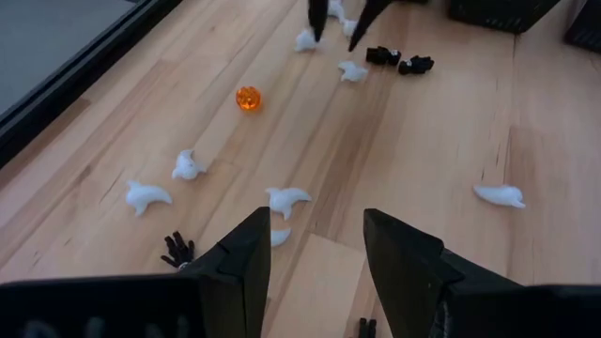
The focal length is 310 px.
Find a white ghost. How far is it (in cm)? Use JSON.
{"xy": [503, 195], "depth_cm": 23.0}
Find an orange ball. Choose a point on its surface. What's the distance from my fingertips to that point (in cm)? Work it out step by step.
Where the fingertips would meet: pixel (330, 225), depth: about 11.0 cm
Orange ball: pixel (247, 94), depth: about 27.7 cm
Forward = object depth - fingertip depth = 27.7 - 11.0 = 16.7 cm
Right of the fingertips: about -6.0 cm
Down from the fingertips: about -9.0 cm
Total distance = sqrt(forward^2 + right^2 + down^2) = sqrt(16.7^2 + (-6.0)^2 + (-9.0)^2) = 19.9 cm
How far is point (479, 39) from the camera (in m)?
0.338
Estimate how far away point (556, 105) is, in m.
0.288
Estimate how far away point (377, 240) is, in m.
0.093
